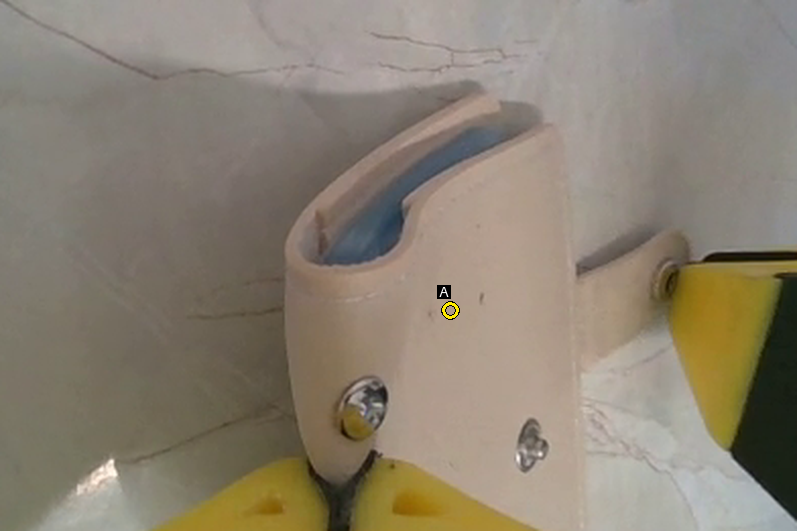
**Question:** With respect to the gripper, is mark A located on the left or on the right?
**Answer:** right

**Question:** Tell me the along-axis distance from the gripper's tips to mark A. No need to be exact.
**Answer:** 34 mm

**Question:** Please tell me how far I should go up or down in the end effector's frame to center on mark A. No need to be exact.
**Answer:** up 5 mm

